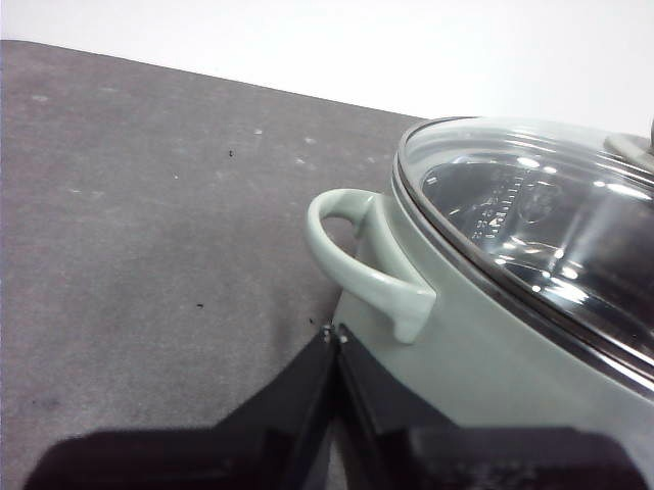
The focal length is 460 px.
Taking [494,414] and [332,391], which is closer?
[332,391]

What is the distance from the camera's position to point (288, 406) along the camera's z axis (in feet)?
0.280

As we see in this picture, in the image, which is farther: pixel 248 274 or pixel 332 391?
pixel 248 274

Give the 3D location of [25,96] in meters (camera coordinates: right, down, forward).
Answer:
(-0.335, -0.162, 0.503)

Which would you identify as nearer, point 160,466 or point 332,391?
point 160,466

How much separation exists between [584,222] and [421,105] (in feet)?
1.735

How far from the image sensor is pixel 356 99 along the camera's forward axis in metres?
0.771

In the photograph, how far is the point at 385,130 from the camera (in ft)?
2.277

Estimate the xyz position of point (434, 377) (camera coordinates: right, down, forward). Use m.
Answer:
(0.036, 0.047, 0.165)

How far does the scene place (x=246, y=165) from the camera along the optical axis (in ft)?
1.594

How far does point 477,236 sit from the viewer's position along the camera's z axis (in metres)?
0.299

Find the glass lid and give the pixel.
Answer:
[531,218]

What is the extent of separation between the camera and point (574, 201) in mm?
304

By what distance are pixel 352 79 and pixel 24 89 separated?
1.480 feet

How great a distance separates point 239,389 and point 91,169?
0.867ft

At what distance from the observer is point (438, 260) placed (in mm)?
158

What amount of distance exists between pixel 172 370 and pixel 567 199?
0.865 ft

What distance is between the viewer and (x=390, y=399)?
0.088 meters
